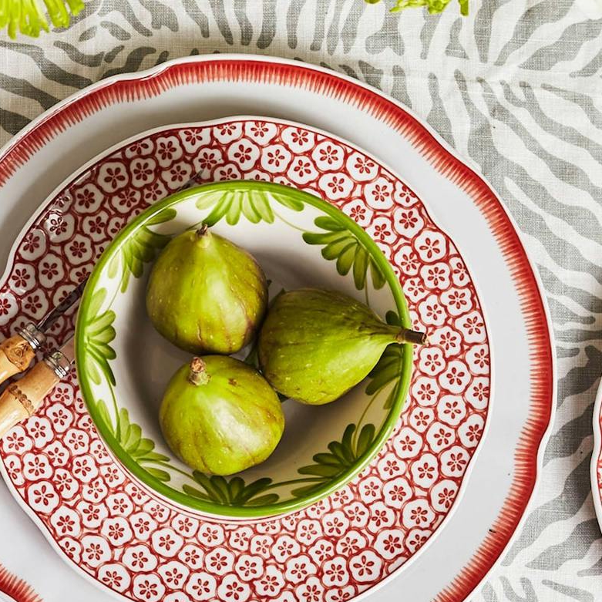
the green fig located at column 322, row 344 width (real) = 4.7 cm.
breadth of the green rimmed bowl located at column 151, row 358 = 14.3 cm.
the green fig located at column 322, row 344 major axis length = 6.8 cm.
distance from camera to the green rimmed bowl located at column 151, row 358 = 63.5 cm.
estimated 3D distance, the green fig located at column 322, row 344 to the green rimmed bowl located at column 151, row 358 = 8.6 cm.
